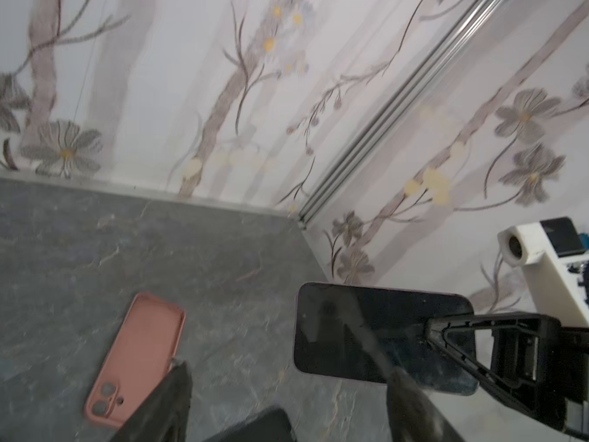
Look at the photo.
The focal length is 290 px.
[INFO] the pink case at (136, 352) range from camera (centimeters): 36.5
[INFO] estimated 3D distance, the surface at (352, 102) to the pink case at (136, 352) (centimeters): 62.1
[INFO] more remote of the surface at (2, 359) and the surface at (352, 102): surface at (352, 102)
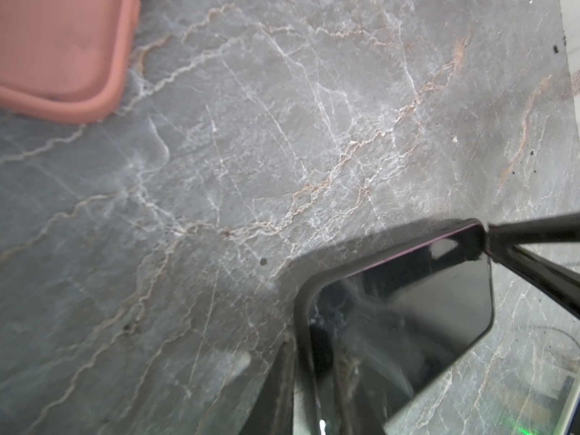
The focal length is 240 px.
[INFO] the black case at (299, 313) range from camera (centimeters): 10.0
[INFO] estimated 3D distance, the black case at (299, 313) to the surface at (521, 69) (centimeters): 28.7
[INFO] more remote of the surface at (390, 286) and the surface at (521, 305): surface at (521, 305)
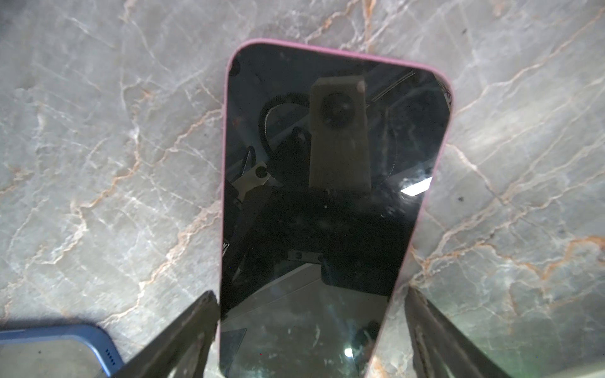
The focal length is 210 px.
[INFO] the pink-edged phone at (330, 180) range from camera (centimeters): 7.9
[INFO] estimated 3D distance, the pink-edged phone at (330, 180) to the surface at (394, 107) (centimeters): 3.2
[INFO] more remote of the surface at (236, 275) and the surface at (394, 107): surface at (236, 275)
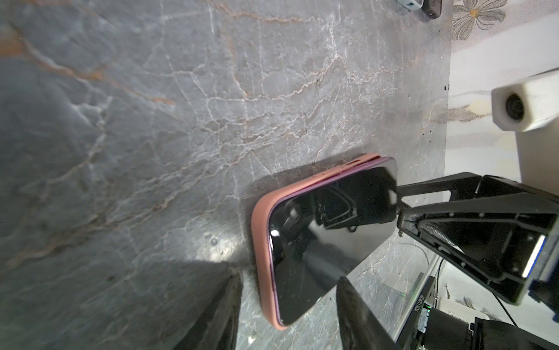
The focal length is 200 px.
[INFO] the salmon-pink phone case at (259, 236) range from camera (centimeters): 9.6
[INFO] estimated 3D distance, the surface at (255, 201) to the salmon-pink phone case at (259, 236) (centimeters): 1.7
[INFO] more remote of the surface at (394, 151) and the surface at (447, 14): surface at (447, 14)
